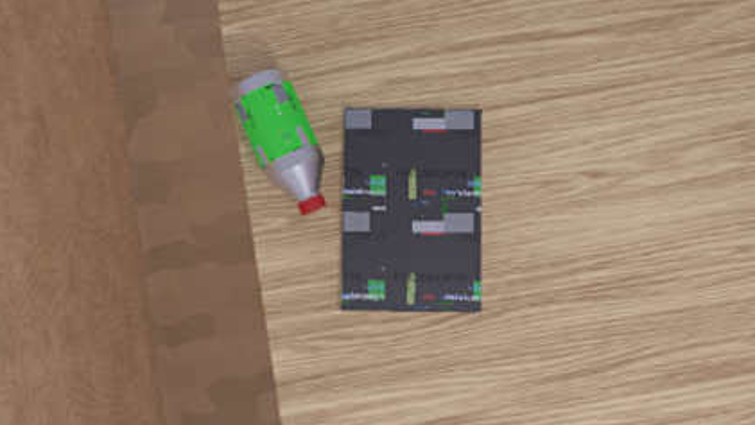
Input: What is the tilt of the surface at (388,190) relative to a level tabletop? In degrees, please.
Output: 0
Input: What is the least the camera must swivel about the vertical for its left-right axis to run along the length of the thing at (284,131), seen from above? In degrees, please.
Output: 66
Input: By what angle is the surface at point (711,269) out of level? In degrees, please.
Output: 0
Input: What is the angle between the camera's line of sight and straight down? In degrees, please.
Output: 4
